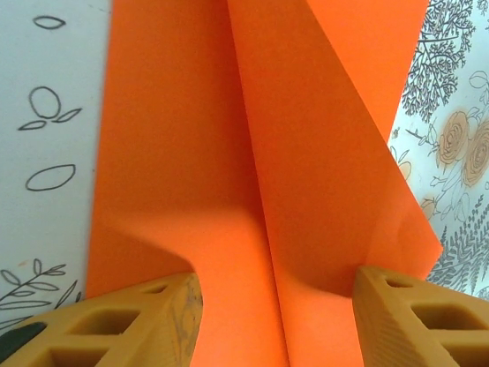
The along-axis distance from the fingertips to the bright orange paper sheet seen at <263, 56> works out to 0.008 meters.
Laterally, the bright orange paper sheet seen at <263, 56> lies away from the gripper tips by 0.003 meters left.
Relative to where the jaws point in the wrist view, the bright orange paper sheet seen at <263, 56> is 0.059 meters up.
